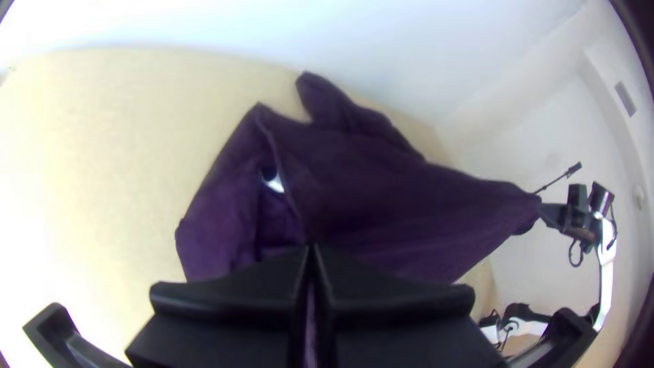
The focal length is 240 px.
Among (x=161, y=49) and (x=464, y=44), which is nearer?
(x=161, y=49)

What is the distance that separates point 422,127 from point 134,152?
0.776 metres

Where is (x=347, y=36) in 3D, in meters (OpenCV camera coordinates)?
(0.089, -0.371, 0.483)

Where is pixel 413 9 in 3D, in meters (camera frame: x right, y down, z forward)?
(0.258, -0.448, 0.420)

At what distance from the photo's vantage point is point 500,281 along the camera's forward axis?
1.016 m

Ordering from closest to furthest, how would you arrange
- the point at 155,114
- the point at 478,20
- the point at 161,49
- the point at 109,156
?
the point at 109,156 < the point at 155,114 < the point at 161,49 < the point at 478,20

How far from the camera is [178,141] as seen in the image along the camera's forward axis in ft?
0.763

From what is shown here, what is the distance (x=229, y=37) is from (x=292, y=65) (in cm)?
18.2

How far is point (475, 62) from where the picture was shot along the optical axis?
25.26 inches

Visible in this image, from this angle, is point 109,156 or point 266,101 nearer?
point 109,156

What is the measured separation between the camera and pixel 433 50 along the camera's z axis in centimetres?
57.3

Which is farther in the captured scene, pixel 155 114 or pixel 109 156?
pixel 155 114

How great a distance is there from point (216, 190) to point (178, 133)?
0.086 meters

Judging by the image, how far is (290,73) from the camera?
414 millimetres

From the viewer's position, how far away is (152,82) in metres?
0.240

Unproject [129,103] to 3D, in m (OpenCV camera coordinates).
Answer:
(-0.222, -0.104, 0.210)

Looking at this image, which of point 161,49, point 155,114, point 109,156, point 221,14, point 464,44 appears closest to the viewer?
point 109,156

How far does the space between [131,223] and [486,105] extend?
1482 mm

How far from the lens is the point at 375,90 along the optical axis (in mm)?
708

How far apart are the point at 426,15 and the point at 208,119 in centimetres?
59.6

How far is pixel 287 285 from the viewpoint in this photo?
0.178 feet

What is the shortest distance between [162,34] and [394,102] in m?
0.772

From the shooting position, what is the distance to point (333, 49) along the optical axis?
0.514 metres
